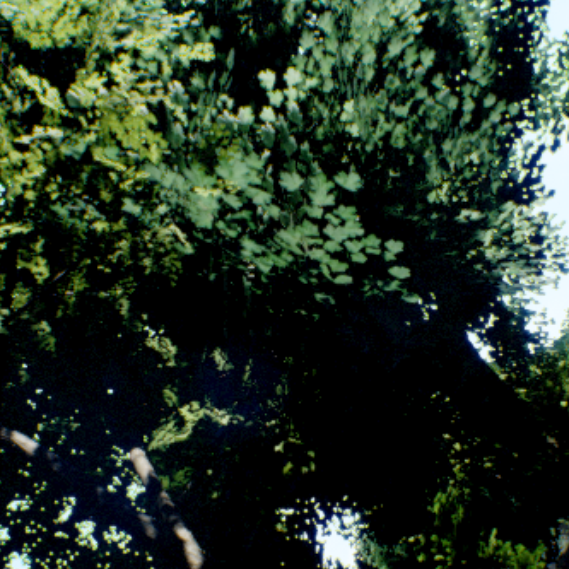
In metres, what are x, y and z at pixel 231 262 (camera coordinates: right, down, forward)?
(-1.12, -0.42, 12.46)

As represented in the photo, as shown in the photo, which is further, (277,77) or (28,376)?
(277,77)

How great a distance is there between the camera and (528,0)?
28817 mm

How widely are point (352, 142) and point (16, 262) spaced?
34.1 ft

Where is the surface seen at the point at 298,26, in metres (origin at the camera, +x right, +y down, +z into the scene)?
(0.78, -11.44, 26.57)

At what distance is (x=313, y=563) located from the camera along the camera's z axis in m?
27.0

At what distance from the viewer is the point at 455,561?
4277 cm

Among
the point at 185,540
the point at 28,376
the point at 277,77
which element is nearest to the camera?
the point at 185,540

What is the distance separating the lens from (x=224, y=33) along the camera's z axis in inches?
834

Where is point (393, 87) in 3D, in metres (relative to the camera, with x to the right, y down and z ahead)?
(3.35, -5.72, 17.03)

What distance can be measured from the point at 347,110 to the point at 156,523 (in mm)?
13116

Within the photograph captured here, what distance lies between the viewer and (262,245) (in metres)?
11.6

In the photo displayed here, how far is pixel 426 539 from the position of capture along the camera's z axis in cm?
4390

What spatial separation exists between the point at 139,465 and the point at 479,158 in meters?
13.1

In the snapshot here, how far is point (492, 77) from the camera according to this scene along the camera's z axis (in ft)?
90.3

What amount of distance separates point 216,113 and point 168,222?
15.6 feet

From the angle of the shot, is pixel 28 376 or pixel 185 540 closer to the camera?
pixel 185 540

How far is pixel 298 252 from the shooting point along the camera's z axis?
13.1 m

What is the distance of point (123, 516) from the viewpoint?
838 centimetres

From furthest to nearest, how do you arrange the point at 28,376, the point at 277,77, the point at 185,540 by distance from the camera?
1. the point at 277,77
2. the point at 28,376
3. the point at 185,540

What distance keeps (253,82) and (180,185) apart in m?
9.42

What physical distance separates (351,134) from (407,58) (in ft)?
8.78
